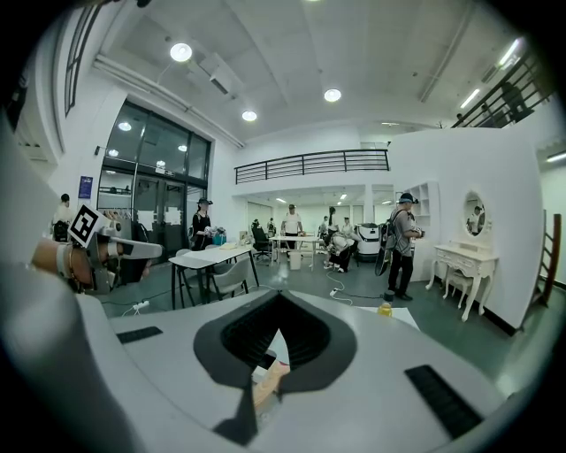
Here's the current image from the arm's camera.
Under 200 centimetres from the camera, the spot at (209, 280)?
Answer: yep
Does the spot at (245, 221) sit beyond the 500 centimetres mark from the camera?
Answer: yep
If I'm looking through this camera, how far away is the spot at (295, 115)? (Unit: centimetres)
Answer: 459.8 centimetres
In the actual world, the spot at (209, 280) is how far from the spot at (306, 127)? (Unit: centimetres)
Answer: 607.1 centimetres
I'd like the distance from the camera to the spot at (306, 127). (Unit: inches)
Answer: 188.9 inches
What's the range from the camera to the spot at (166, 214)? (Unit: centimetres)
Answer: 341.2 centimetres
